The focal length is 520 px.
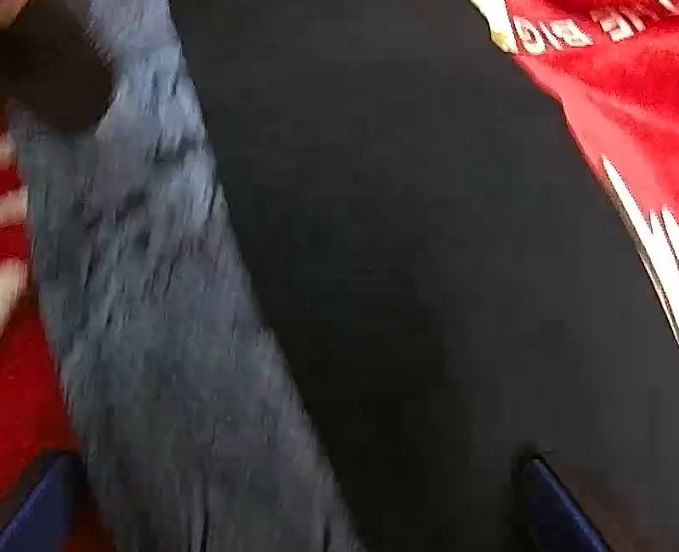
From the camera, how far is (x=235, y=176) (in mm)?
112

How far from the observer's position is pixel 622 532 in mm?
78

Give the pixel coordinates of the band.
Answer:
[190,401]

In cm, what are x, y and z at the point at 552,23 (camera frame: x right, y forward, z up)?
(19.2, 40.2, 22.4)

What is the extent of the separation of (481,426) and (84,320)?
3.47 inches

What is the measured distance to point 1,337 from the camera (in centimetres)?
10.3

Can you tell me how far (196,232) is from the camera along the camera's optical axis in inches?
3.92

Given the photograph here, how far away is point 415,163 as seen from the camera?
13.8 centimetres

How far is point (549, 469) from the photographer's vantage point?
3.95 inches

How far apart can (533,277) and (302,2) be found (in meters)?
0.108

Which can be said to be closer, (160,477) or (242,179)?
(160,477)

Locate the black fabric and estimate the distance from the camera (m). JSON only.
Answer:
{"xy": [420, 231], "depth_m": 0.129}

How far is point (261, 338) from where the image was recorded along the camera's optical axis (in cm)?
9.8

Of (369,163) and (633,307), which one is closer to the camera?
(369,163)

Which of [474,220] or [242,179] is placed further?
[474,220]

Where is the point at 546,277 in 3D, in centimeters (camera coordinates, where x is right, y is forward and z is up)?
(5.9, 14.3, 0.0)

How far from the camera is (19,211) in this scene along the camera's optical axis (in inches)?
4.59

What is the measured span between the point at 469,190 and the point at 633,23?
1.245 ft

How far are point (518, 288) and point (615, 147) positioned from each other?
246 millimetres
